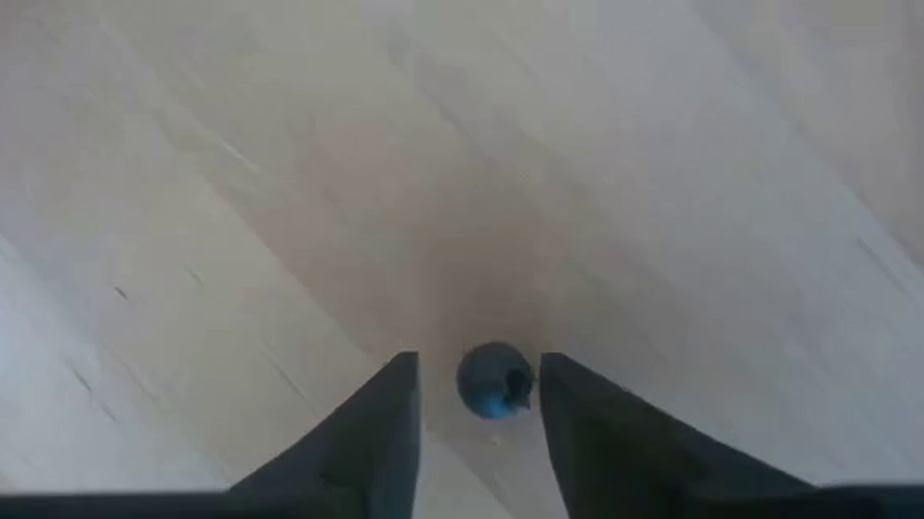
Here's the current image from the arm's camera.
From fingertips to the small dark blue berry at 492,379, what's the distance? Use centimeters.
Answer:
0.4 centimeters.
